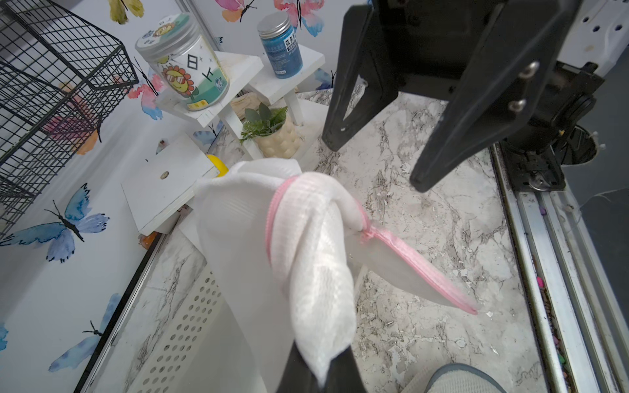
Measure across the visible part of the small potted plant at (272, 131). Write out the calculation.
True size ≈ 12.8 cm
Edge pixels: (243, 127), (297, 135)
Apparent size = √((297 - 243)² + (135 - 127)²) = 55 px
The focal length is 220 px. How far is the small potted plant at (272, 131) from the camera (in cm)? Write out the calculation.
Depth = focal length × true size / apparent size = 220 × 12.8 / 55 = 51.2 cm
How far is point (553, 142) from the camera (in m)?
0.380
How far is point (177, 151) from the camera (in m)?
0.424
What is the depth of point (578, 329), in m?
0.287
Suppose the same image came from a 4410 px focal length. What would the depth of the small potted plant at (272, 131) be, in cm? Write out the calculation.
Depth = focal length × true size / apparent size = 4410 × 12.8 / 55 = 1026.3 cm
